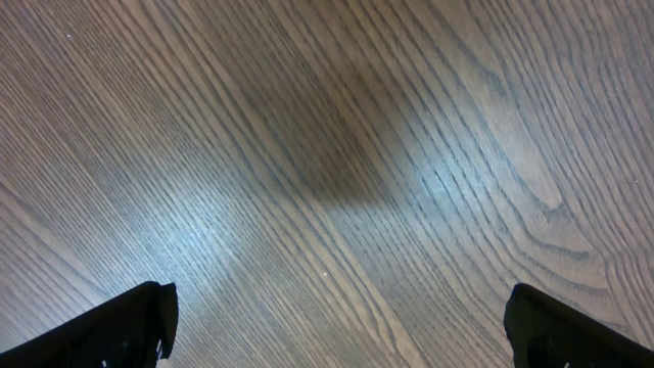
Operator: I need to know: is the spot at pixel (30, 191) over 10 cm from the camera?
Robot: yes
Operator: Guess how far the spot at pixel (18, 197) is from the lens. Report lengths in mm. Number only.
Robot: 215
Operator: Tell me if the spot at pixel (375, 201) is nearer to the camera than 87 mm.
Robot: no
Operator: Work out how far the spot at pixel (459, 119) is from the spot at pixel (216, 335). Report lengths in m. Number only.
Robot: 0.216
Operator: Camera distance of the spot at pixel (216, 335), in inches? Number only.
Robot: 9.2
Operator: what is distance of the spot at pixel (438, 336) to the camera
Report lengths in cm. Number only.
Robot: 22.6
